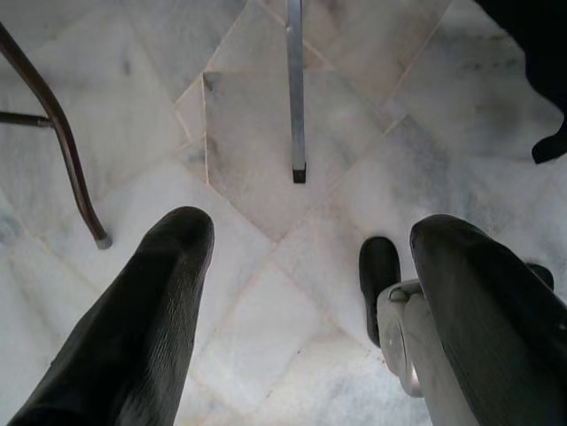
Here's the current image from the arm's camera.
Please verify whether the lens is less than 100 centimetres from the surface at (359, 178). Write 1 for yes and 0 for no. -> 1
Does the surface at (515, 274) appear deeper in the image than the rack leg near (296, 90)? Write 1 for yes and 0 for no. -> 0
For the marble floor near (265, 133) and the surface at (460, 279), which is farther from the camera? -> the marble floor near (265, 133)
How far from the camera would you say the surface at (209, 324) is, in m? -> 0.653 metres
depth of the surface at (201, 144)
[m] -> 0.666 metres
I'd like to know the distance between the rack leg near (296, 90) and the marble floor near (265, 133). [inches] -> 6.3 inches
